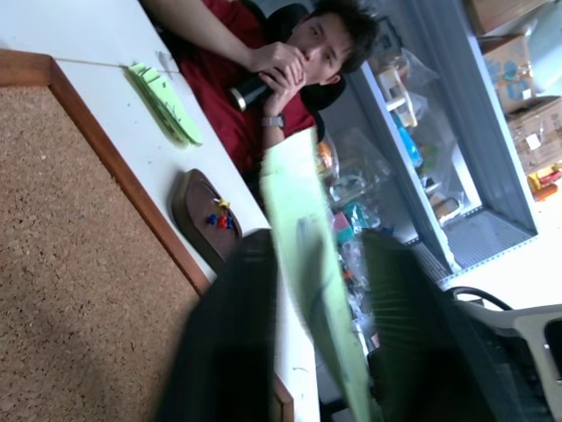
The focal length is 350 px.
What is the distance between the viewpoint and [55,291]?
0.462 feet

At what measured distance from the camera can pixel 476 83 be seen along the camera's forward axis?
1047 mm

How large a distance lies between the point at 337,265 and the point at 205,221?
10.05 inches

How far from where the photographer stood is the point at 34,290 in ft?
0.43

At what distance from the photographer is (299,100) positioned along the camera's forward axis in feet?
2.97

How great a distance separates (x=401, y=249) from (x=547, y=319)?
137 mm

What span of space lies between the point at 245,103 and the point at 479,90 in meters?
0.75

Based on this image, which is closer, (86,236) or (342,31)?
(86,236)

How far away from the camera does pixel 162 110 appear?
0.38m

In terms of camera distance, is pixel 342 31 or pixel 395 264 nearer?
pixel 395 264

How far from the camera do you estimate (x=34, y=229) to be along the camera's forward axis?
145 mm

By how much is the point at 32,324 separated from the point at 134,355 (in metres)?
0.05

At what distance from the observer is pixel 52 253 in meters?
0.15

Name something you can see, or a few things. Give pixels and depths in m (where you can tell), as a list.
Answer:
- note (307, 255)
- tray (198, 224): 0.303 m
- person (290, 79): 0.803 m

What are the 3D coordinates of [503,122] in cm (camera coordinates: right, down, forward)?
(70.0, -28.3, 107.6)

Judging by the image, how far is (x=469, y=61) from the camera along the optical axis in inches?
40.22

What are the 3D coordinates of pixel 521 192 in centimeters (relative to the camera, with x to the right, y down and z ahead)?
(82.6, -6.7, 117.7)

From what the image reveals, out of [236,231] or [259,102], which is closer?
[236,231]
